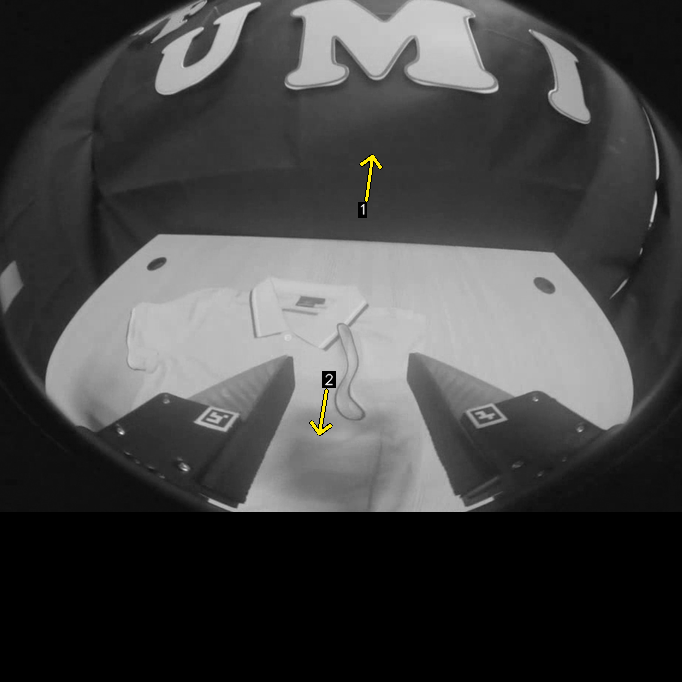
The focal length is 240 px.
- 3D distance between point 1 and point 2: 44.1 cm
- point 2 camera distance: 16.9 cm
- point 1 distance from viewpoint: 36.9 cm
